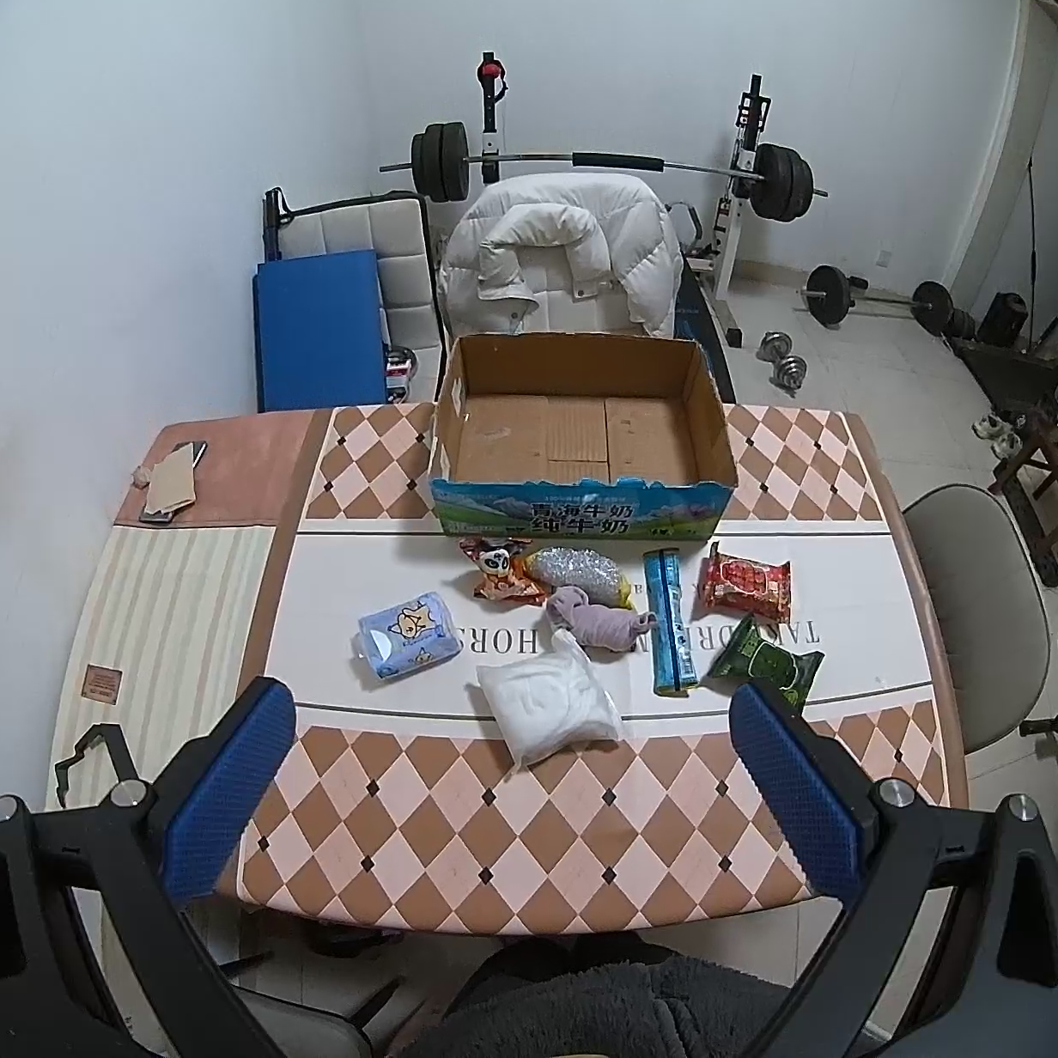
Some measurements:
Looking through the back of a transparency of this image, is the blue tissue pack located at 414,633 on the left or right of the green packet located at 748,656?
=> right
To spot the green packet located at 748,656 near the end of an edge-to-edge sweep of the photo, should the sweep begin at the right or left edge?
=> left
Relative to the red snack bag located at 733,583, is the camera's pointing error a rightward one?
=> no
